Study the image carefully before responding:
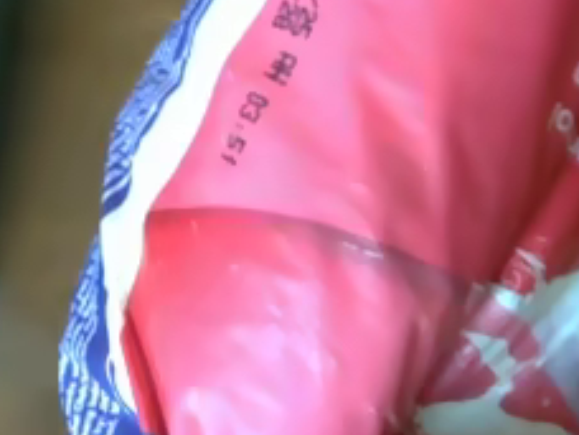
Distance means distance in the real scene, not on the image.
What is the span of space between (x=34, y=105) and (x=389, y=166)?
1.375 ft

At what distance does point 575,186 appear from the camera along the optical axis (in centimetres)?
8.7

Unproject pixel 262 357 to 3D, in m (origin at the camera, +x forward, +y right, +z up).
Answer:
(0.075, -0.002, -0.012)

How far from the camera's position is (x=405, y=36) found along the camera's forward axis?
0.259ft

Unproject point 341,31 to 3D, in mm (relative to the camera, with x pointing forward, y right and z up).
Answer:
(81, 5, 18)

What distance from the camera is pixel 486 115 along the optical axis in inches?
3.07

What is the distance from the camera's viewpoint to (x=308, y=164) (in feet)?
0.258

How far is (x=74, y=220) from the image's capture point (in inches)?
17.88

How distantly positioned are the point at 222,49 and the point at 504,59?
0.093 ft

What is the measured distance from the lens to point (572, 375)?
91mm

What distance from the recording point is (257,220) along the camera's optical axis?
7.9 centimetres

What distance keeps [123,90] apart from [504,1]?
0.352 m

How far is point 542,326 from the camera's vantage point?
0.088m

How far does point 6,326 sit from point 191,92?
18.42 inches

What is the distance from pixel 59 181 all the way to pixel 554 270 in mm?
402

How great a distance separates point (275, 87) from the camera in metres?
0.081

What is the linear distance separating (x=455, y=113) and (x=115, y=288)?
0.126ft

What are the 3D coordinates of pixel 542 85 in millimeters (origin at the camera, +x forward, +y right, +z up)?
(81, 24, 13)
